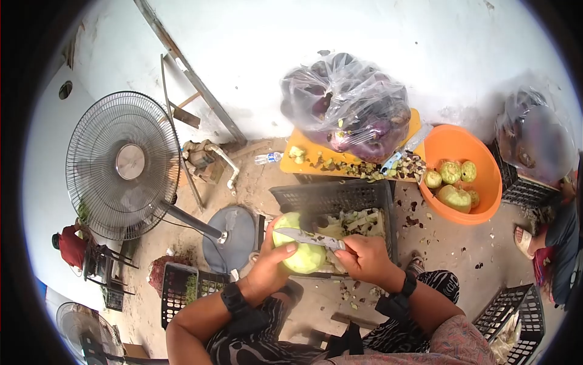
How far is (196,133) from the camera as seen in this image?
1.443m

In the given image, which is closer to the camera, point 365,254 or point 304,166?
point 365,254

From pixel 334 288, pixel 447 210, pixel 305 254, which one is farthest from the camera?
pixel 334 288

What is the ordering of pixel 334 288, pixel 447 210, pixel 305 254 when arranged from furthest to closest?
1. pixel 334 288
2. pixel 447 210
3. pixel 305 254

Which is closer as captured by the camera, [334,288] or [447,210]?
[447,210]

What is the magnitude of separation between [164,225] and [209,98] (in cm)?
111.4

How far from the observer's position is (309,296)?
76.6 centimetres

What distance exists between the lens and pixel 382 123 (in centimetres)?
51.3

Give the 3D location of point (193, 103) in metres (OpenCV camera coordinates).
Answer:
(-0.863, -0.675, 1.094)

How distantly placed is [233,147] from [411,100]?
1357 millimetres

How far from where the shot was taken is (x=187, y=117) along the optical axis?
1.001 m

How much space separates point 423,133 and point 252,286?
79.3cm

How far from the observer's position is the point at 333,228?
83.7 centimetres

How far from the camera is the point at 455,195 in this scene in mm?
623

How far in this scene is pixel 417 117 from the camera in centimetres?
66.4

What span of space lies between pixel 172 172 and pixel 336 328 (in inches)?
36.13

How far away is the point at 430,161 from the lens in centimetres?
87.5

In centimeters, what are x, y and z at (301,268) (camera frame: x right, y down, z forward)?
(-1.0, 11.3, 26.6)

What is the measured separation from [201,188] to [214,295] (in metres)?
1.296

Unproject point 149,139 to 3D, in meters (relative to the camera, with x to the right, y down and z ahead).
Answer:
(-0.491, -0.165, 0.403)

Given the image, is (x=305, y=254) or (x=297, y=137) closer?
(x=305, y=254)

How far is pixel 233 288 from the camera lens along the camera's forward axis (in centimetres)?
25.5

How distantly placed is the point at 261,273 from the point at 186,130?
1.706 meters
